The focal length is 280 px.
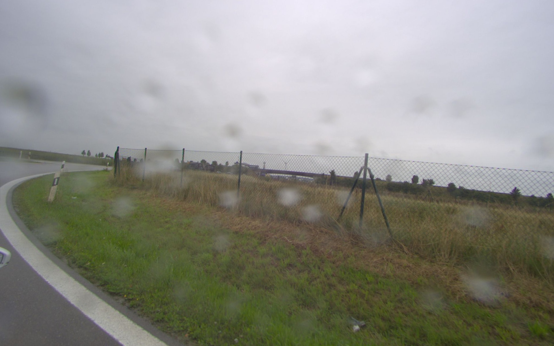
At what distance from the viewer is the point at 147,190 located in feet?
36.5

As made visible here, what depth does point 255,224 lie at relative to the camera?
6822mm

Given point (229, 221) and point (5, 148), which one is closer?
point (229, 221)

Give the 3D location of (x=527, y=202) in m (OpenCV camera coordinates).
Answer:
(32.59, 2.79, 37.25)

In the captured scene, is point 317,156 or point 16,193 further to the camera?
point 16,193

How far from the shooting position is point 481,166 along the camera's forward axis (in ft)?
16.0

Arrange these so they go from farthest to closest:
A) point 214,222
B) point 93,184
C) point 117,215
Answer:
point 93,184 → point 117,215 → point 214,222

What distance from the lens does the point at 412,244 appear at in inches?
207

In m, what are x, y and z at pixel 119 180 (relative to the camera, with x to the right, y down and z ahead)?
(-7.32, 0.00, 13.15)

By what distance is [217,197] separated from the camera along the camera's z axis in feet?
28.0

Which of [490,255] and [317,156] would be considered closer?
[490,255]

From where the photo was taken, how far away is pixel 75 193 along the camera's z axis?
1175cm

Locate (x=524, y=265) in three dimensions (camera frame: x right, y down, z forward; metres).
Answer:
(3.92, 1.30, 4.53)

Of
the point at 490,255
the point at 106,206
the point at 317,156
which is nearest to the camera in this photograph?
the point at 490,255

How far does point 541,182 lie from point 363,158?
9.06ft

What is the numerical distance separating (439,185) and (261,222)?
3898mm

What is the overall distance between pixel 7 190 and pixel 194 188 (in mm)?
6813

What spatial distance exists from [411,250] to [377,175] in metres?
1.48

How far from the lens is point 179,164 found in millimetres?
9932

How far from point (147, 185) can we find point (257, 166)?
6.08 meters

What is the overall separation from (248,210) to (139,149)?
6.96 meters

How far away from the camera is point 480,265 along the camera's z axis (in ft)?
15.5

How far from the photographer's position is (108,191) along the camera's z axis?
1180 centimetres
